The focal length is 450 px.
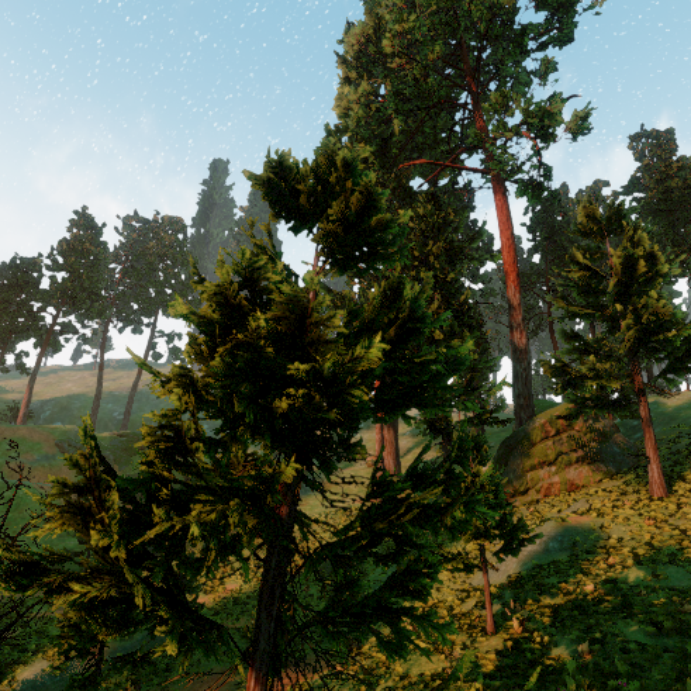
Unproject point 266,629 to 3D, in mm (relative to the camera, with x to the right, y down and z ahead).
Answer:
(-974, 3553, 6101)

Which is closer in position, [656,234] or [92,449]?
[92,449]

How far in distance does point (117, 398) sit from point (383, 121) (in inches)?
2630

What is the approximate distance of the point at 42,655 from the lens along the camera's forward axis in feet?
69.8

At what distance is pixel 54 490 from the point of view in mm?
5110

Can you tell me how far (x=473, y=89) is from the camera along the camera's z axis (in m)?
39.2

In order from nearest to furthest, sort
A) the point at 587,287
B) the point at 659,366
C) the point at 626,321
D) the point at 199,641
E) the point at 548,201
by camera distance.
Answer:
the point at 199,641 < the point at 626,321 < the point at 587,287 < the point at 548,201 < the point at 659,366

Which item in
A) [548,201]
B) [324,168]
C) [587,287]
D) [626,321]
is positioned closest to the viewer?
[324,168]

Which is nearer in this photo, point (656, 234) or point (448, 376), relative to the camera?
point (448, 376)

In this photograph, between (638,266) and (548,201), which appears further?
(548,201)

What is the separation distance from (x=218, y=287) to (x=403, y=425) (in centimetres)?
6675

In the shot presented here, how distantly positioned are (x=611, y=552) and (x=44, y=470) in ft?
175

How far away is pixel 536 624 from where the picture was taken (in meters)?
14.3

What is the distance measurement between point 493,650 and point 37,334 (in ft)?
221

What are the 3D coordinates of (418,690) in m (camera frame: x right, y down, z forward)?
(2.04, 9.28, 13.08)

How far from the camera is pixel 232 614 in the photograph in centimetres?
2319

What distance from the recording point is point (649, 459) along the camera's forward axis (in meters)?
22.4

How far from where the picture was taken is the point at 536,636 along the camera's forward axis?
529 inches

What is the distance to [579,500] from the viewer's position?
982 inches

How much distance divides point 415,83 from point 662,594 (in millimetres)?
40800

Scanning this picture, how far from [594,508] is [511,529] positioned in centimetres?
975

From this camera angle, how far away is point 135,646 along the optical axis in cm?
2091

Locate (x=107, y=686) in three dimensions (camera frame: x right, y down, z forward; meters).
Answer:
(-8.98, 12.81, 18.82)
